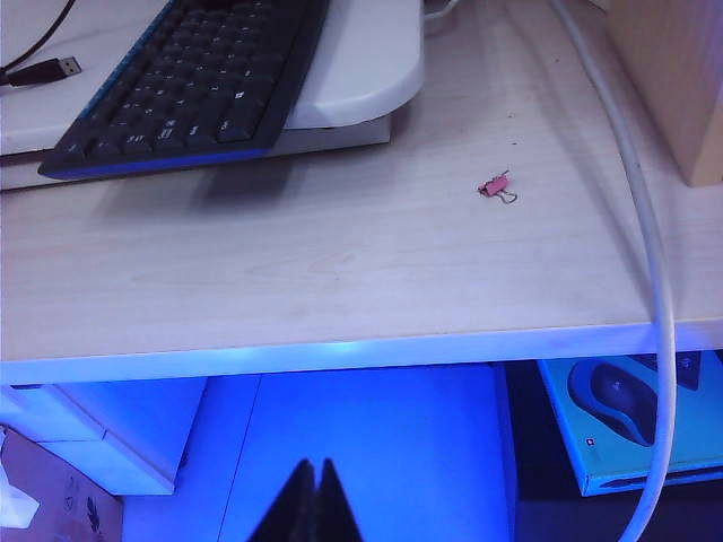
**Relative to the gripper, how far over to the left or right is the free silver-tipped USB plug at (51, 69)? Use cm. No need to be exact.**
left 25

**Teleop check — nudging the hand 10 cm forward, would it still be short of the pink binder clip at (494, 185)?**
Yes.

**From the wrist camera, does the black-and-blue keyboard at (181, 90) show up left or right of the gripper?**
left

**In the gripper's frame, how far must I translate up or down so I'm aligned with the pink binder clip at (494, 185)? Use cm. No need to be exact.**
down 4

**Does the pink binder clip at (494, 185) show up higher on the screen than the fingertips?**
Yes.

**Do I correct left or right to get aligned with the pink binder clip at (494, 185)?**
right

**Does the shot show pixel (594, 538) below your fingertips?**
Yes.

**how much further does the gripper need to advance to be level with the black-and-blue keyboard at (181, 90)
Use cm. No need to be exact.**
26

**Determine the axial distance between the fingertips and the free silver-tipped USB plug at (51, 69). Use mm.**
370

